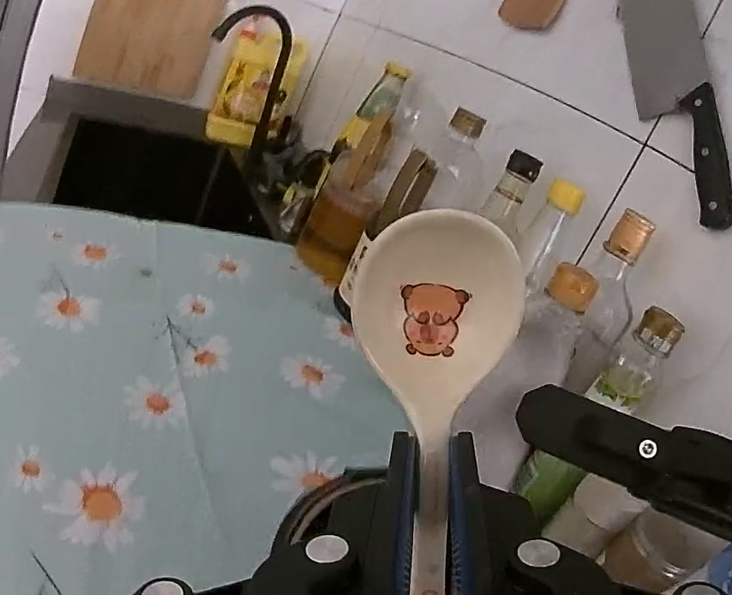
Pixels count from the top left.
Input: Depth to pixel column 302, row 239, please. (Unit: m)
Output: The depth is 0.679 m.
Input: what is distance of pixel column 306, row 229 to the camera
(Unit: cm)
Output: Depth: 67.1 cm.
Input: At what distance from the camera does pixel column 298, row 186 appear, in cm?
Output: 74.9 cm or so.
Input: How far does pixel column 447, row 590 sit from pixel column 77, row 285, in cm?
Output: approx 44.1 cm
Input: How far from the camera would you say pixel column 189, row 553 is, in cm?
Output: Its depth is about 27.4 cm.
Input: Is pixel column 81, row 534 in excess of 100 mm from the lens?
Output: yes
